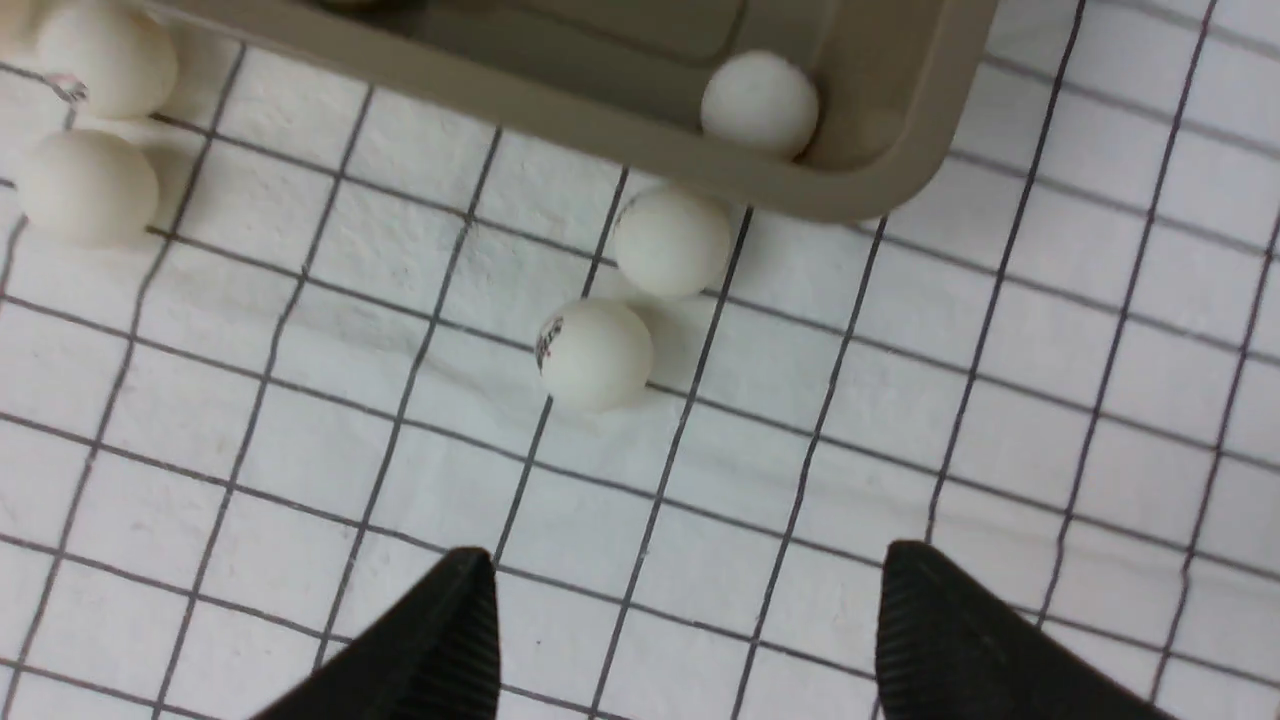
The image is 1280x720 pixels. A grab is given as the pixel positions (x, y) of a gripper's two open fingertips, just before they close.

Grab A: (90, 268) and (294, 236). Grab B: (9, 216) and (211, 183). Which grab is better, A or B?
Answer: B

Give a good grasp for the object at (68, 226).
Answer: [[64, 277], [155, 122]]

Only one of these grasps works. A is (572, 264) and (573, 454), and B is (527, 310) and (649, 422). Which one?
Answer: B

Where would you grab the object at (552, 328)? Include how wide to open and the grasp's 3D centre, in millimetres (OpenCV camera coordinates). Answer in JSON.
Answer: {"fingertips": [[504, 352], [681, 373]], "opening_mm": 62, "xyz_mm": [-23, -5, 316]}

